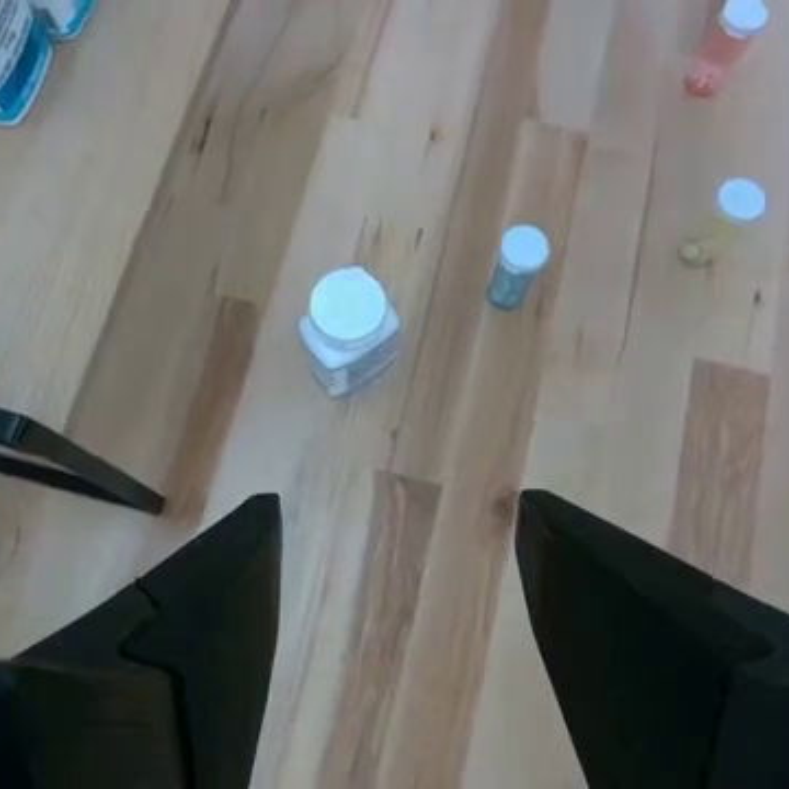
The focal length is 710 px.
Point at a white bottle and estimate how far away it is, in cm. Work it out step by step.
Pixel: (349, 329)
Endpoints: (309, 350), (389, 304)
Size in the image = √((389 - 309)² + (350 - 304)²) = 92 px
True size ≈ 4.8 cm
Distance from the camera = focal length · true size / size in the image = 710 · 4.8 / 92 = 37.0 cm
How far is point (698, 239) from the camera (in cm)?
45.8
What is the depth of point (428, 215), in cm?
47.0
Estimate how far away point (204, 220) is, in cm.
47.5
